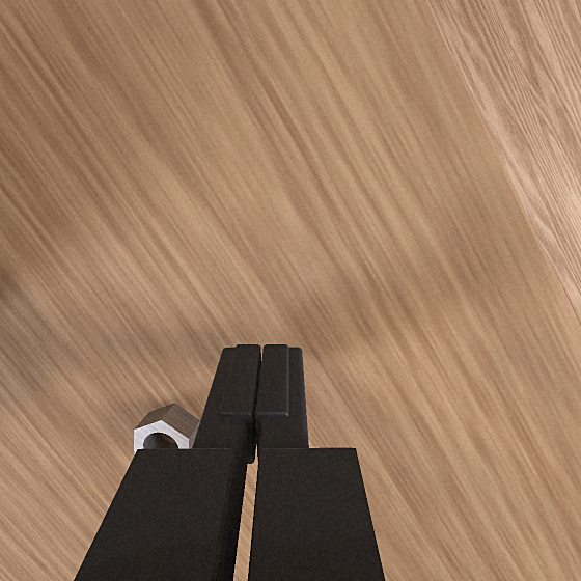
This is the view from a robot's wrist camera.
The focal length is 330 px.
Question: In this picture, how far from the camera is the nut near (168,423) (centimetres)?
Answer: 14.6

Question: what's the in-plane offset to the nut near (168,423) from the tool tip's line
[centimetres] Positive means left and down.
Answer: (4.3, 3.0)

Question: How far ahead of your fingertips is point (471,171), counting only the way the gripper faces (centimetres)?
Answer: 1.8

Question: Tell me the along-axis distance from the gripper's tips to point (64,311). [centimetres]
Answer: 2.6

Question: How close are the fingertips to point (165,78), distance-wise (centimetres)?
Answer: 11.6

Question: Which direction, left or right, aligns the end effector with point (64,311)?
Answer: left

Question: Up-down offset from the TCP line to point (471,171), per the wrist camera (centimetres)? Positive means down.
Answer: -7.3

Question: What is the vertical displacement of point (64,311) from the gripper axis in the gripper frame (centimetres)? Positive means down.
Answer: -1.2

